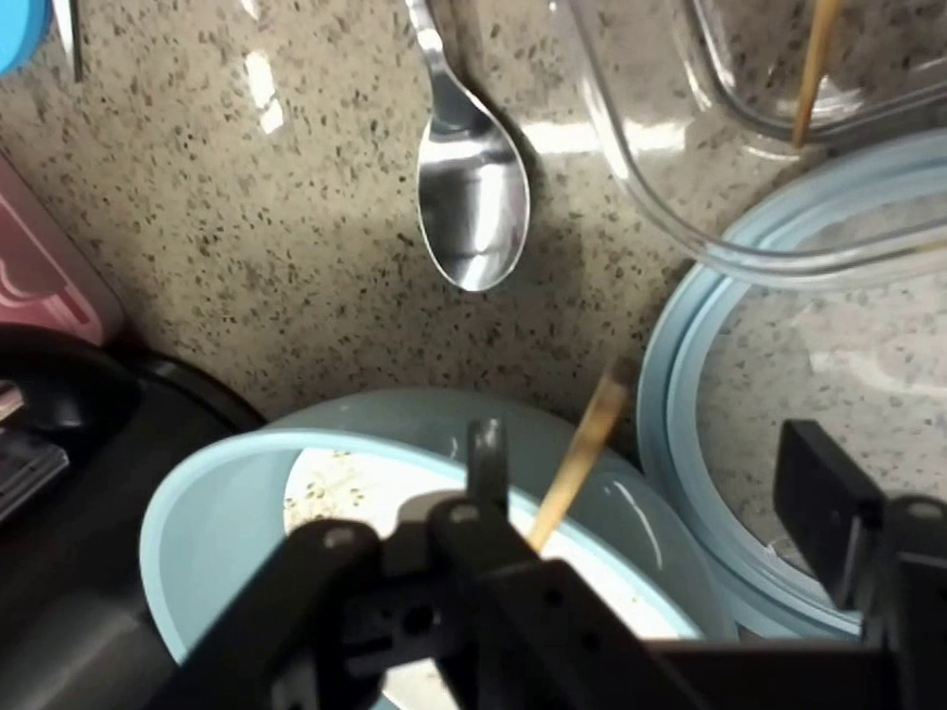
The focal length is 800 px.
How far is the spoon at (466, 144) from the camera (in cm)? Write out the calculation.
True span ≈ 3.0 cm
Edge pixels: (419, 147), (513, 142)
Span in the image = √((513 - 419)² + (147 - 142)²) = 94 px
Distance from the camera = focal length · true span / span in the image = 800 · 3.0 / 94 = 25.5 cm
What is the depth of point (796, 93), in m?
0.209
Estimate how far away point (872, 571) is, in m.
0.126
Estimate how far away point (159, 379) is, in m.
0.351
